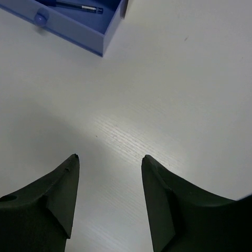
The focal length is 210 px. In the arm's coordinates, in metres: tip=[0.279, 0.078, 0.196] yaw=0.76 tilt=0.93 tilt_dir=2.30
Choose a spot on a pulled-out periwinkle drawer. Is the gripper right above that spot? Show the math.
Pulled-out periwinkle drawer: at (74, 28)
Where the gripper would land: (105, 150)
Gap right in the picture ≈ -0.049 m
Gap up in the picture ≈ 0.187 m
Picture right, in the arm's axes = (cos(yaw), sin(yaw)) = (cos(0.76), sin(0.76)) = (0.725, 0.689)
Picture up, in the arm's axes = (-sin(yaw), cos(yaw)) = (-0.689, 0.725)
Move = gap right * picture right + gap up * picture up = -0.049 * (0.725, 0.689) + 0.187 * (-0.689, 0.725) = (-0.164, 0.102) m
New position = tip + move = (0.279, 0.078) + (-0.164, 0.102) = (0.115, 0.180) m
Length of the move = sqrt((-0.164)^2 + 0.102^2) = 0.193 m
Lined up (within 0.02 m)? 0.193 >= 0.02, so no
